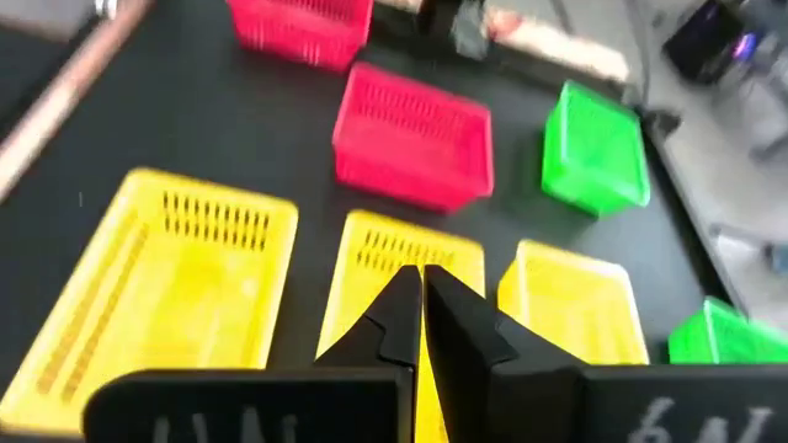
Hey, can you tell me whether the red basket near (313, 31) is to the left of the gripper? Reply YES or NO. YES
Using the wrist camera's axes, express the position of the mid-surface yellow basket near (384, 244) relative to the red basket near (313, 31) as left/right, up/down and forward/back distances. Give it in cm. right: 7.9, down: 22.5, back: 11.0
